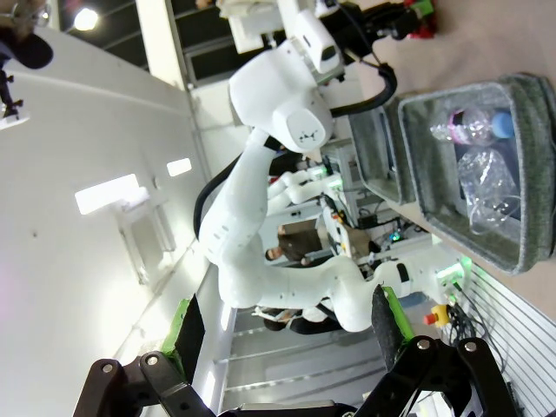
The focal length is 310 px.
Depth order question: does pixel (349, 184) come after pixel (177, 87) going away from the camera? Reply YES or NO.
NO
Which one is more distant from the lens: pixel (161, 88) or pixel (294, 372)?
pixel (161, 88)
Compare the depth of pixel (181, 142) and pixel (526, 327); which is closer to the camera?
pixel (526, 327)
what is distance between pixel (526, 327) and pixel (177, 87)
around 569 cm
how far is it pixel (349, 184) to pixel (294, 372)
around 244 cm
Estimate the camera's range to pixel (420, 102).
around 47 cm
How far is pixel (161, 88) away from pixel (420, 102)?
around 467 cm
